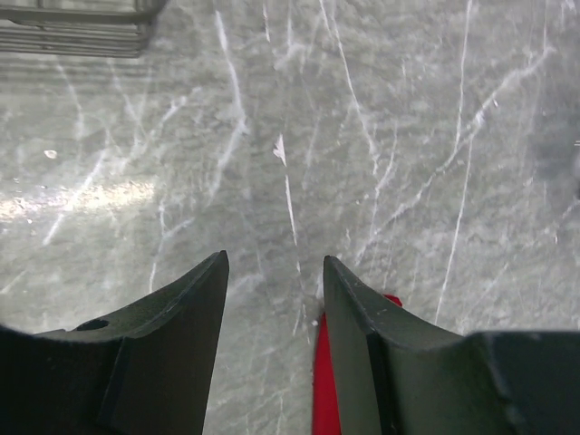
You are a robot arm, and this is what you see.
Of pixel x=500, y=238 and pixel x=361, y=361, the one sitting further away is pixel x=500, y=238.
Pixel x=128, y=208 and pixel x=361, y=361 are 250 mm apart.
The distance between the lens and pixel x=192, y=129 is 290 mm.
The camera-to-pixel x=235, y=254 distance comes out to 305 mm.
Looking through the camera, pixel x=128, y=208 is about 276 mm away.
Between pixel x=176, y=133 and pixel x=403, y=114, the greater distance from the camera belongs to pixel x=403, y=114.
